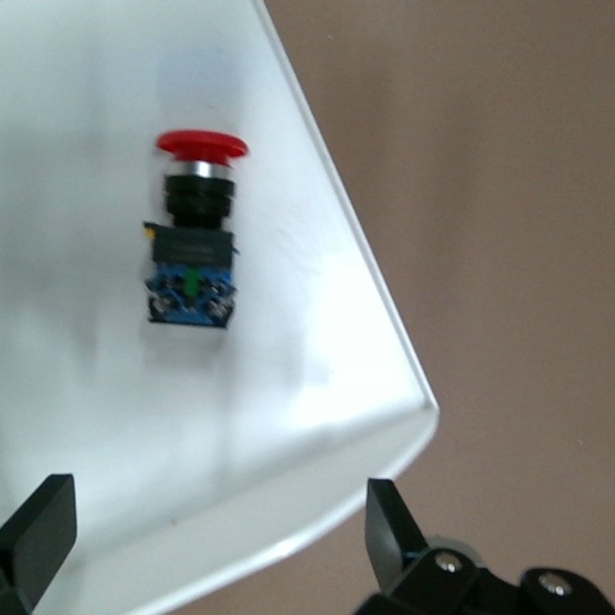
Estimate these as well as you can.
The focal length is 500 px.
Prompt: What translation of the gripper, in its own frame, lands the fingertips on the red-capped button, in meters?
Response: 0.009 m left, 0.122 m up and 0.056 m forward

